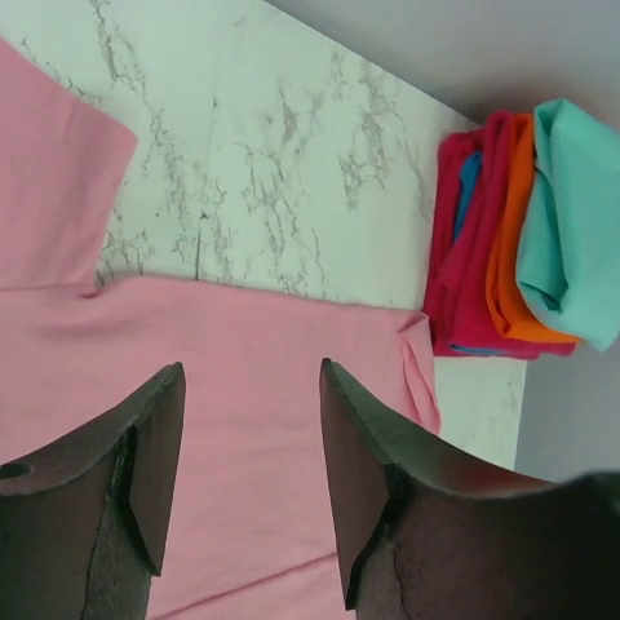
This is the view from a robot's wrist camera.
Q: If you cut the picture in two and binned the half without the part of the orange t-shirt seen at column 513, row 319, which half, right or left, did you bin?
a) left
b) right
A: a
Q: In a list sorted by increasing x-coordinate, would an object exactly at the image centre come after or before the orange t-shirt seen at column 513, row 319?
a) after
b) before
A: b
